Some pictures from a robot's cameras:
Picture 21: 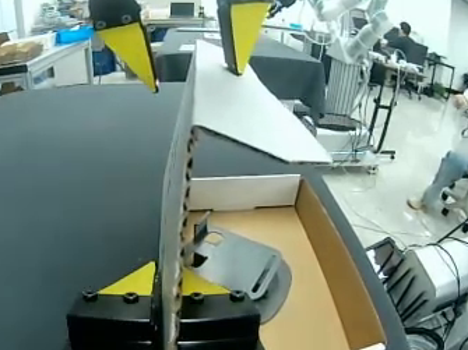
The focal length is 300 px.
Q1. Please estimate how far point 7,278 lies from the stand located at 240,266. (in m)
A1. 0.210 m

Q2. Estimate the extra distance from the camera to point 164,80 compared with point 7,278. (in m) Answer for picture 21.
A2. 0.911 m

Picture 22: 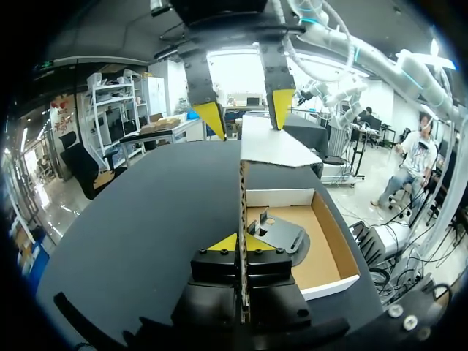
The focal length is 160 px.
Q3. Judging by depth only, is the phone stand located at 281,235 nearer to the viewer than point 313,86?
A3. yes

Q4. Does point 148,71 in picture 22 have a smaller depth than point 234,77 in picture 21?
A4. no

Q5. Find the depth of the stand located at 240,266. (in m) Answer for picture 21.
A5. 0.240 m

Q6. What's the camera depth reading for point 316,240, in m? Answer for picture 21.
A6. 0.280 m

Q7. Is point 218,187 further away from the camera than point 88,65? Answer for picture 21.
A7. no

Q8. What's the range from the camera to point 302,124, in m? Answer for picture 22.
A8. 1.175 m

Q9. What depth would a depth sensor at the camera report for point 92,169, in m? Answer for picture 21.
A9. 0.360 m

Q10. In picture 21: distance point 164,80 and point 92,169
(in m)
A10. 0.839 m

